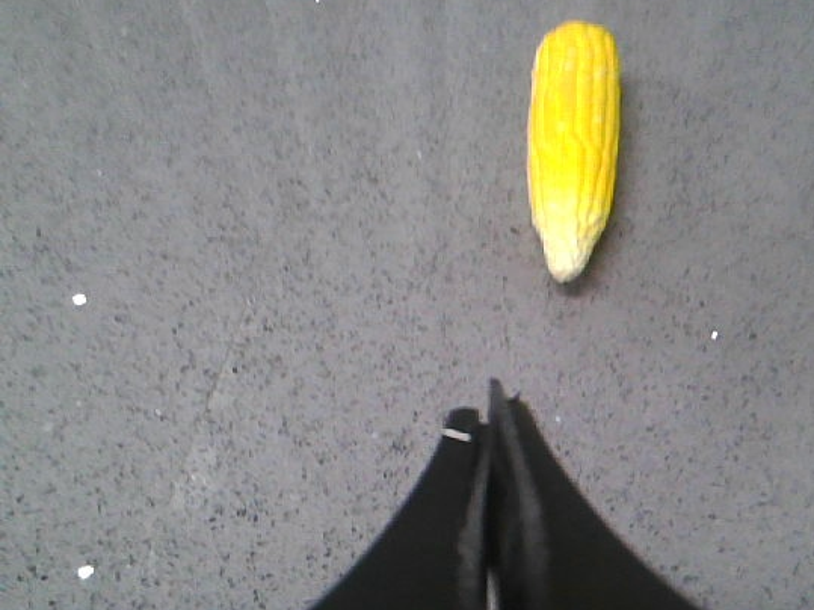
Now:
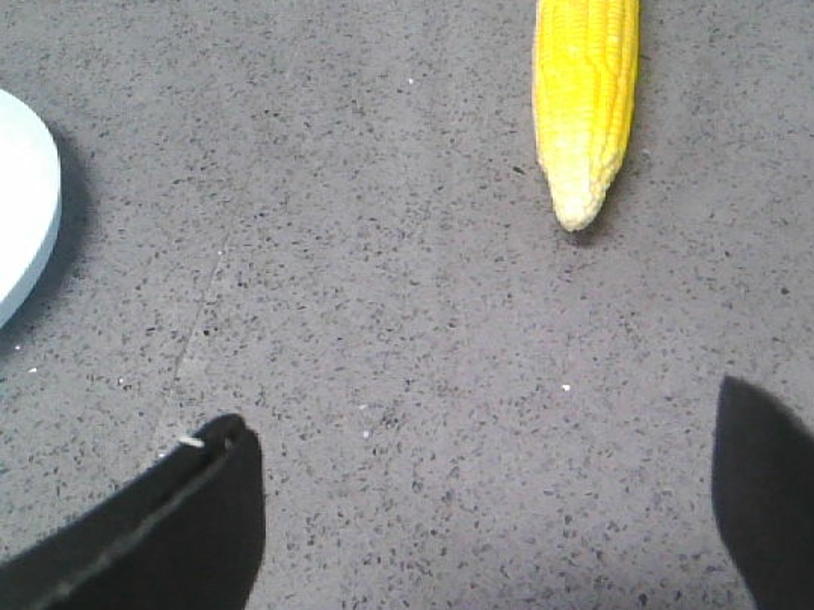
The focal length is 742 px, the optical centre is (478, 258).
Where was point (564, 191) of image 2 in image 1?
[554, 247]
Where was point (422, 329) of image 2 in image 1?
[428, 368]
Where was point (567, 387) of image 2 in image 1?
[558, 418]
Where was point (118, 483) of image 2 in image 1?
[154, 501]
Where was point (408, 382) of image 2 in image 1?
[416, 414]
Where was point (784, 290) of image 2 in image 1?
[752, 335]
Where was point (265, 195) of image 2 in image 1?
[288, 252]
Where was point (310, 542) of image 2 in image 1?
[326, 554]
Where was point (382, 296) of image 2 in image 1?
[393, 339]
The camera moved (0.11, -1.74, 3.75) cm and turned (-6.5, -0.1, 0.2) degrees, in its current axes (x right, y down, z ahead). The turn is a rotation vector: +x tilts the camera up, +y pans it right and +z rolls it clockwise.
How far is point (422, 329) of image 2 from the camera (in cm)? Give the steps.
In image 1: (428, 368)
Lens distortion: small
Without the rotation = (428, 368) rotated by (6.5, 0.1, -0.2) degrees = (430, 283)
Parallax in y = 283 - 329 = -46 px
Pixels from centre = 283 - 258 = 25 px
Depth = (focal length * move down - pixels from centre * move ahead) / parallax = (742 * (-1.74) - 25 * 3.75) / (-46) = (-1291.08 - 93.75) / (-46) = -1384.83 / (-46) = 30.1 cm
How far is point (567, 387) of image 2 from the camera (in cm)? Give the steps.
In image 1: (558, 418)
Lens distortion: small
Without the rotation = (558, 418) rotated by (6.5, 0.1, -0.2) degrees = (558, 331)
Parallax in y = 331 - 387 = -56 px
Pixels from centre = 331 - 258 = 73 px
Depth = (focal length * move down - pixels from centre * move ahead) / parallax = (742 * (-1.74) - 73 * 3.75) / (-56) = (-1291.08 - 273.75) / (-56) = -1564.83 / (-56) = 27.9 cm
